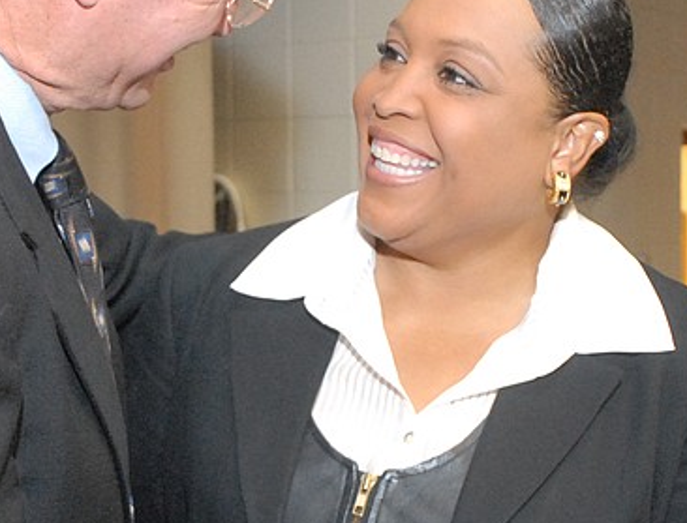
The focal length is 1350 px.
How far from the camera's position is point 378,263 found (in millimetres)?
1796

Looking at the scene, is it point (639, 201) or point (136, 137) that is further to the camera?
point (639, 201)

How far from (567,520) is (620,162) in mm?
505

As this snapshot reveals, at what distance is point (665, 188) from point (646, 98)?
14.6 inches

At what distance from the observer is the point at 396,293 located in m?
1.76

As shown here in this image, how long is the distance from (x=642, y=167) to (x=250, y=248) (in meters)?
3.19

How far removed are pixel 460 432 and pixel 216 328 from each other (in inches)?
14.2

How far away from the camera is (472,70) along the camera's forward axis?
64.1 inches

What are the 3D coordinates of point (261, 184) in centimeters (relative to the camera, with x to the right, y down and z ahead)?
(-23, -22, 384)

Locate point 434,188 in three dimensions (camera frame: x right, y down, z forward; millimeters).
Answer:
(110, -89, 1645)

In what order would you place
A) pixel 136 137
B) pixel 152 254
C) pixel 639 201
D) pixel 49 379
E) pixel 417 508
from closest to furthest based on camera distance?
pixel 49 379
pixel 417 508
pixel 152 254
pixel 136 137
pixel 639 201

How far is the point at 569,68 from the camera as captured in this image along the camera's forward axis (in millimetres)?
1657

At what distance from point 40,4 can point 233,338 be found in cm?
68

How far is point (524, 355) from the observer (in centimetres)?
162

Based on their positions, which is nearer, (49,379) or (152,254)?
(49,379)

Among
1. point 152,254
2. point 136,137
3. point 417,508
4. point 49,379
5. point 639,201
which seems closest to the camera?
point 49,379

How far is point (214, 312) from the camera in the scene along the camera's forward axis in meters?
1.77

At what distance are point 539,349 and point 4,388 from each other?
824 millimetres

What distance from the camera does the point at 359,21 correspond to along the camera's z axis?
3617 mm

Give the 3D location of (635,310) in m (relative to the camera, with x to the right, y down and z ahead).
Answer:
(0.35, 0.06, 1.63)

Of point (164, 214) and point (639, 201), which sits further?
point (639, 201)

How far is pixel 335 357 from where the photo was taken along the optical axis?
1709 millimetres

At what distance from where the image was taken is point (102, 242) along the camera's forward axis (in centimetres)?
177
